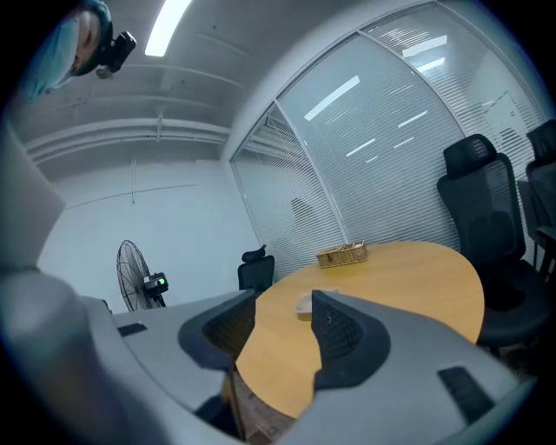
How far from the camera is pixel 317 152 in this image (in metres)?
1.03

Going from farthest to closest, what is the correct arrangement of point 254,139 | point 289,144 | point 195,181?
point 195,181 > point 254,139 > point 289,144

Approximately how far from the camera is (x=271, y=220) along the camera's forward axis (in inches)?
62.86

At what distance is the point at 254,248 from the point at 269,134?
5.003 ft

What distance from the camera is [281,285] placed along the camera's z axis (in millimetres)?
841

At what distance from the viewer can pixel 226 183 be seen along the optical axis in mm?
2045

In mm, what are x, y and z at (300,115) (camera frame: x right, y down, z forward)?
(206, -1052, 1037)

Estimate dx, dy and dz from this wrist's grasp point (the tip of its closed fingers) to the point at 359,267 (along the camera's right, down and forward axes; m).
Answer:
(0.444, 0.177, 0.524)

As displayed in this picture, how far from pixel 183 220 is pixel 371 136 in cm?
215.1

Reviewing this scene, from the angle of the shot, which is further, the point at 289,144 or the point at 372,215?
the point at 289,144

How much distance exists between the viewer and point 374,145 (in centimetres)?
73.0

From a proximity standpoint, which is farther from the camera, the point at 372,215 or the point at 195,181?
the point at 195,181

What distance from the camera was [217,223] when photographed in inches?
69.25

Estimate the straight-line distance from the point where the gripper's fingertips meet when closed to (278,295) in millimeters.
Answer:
704

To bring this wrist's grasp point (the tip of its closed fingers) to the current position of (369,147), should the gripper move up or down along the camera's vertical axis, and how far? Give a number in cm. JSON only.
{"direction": "up", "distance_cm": 61.4}

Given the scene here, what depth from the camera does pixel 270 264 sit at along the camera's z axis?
4.384ft

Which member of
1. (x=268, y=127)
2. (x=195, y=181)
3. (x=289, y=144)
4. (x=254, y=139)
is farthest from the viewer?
(x=195, y=181)

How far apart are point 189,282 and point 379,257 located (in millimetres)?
1862

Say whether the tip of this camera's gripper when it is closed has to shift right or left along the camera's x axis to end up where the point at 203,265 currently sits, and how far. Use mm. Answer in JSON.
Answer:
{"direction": "left", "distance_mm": 943}

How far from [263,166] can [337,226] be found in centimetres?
109.0

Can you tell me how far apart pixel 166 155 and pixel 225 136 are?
1009mm

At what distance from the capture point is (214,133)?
172.2 centimetres

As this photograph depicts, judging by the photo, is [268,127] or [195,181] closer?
[268,127]

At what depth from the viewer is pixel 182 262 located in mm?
1359

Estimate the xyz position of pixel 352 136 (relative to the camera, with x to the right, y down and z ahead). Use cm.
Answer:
(56.1, -67.1, 81.5)

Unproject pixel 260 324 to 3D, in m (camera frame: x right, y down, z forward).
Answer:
(-0.078, 0.419, 0.471)

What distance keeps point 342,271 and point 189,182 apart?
2175 mm
